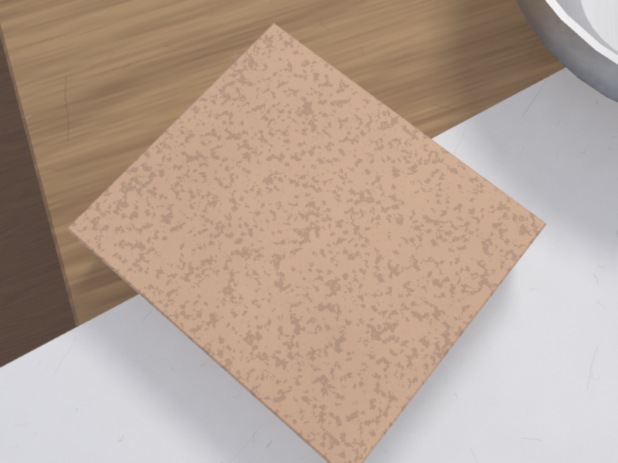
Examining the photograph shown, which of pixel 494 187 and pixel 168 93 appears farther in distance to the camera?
pixel 168 93

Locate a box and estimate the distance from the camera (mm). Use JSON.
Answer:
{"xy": [309, 242], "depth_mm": 215}

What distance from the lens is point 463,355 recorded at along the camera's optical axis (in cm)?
24.0

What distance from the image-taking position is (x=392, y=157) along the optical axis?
22.5cm

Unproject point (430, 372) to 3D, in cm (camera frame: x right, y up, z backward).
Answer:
(4.0, -4.6, -20.3)

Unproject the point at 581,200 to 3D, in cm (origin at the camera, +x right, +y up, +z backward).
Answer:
(11.4, 1.3, -25.8)

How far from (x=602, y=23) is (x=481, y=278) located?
148mm

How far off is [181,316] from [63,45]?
15.1cm

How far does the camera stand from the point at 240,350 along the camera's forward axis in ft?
0.671

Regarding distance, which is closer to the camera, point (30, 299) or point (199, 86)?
point (199, 86)

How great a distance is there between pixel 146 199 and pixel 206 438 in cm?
9.2

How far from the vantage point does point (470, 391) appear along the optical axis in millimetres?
236

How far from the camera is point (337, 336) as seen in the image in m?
0.206

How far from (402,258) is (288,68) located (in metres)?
0.085

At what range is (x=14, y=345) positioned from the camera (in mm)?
946

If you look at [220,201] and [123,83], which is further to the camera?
[123,83]

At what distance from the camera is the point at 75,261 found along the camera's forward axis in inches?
9.87

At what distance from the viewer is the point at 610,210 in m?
0.257
